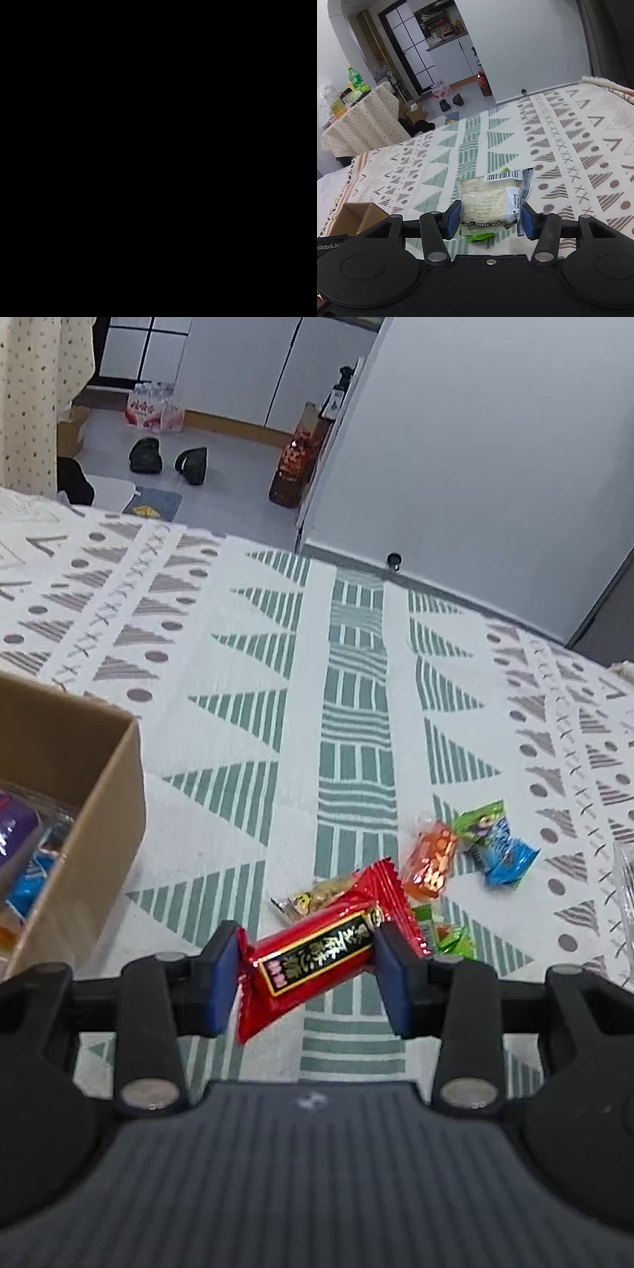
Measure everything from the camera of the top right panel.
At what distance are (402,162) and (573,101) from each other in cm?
59.0

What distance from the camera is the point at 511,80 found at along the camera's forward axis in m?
1.426

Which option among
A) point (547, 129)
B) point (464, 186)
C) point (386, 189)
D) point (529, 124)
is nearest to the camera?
point (464, 186)

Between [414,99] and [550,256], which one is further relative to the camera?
[414,99]

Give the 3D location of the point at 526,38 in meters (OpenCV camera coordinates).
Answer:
(0.374, -0.946, 1.157)

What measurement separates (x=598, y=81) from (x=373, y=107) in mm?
1061

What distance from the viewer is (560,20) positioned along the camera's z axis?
39.47 inches

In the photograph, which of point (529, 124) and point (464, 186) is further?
point (529, 124)

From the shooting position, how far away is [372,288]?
0.120 ft

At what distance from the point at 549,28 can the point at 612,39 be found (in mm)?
952

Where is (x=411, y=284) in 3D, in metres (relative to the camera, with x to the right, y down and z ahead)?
(-0.020, 0.037, 0.042)

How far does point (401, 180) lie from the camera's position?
52.8cm

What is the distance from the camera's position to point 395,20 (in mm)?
2317

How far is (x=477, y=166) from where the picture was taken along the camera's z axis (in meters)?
0.421

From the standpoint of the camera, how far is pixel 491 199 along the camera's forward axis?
0.127 meters

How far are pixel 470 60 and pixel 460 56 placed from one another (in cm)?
14.2

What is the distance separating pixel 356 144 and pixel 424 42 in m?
2.646

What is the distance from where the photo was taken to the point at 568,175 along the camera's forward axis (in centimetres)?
29.6

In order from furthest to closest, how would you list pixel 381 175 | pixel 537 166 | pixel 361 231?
pixel 381 175 > pixel 537 166 > pixel 361 231

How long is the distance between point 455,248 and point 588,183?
25.1cm

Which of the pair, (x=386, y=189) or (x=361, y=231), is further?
(x=386, y=189)

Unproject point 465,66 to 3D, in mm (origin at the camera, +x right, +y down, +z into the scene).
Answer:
(-172, -1361, 2470)

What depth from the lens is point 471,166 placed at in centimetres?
43.3
